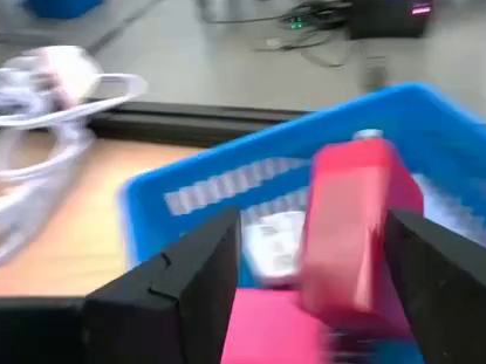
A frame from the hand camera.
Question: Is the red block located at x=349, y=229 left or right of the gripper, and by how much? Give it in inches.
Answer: right: 0.5 in

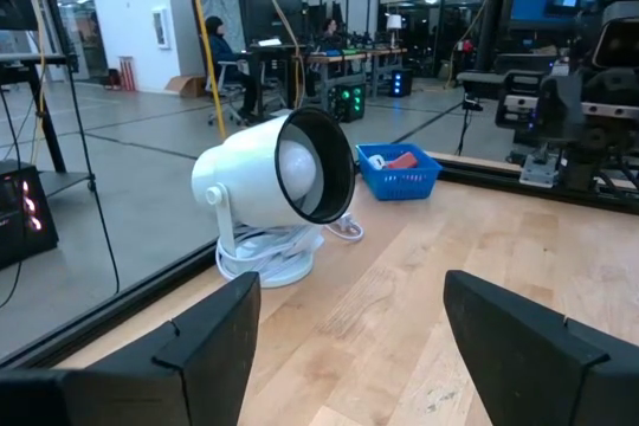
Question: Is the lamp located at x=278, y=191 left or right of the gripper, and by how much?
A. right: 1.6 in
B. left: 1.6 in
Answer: B

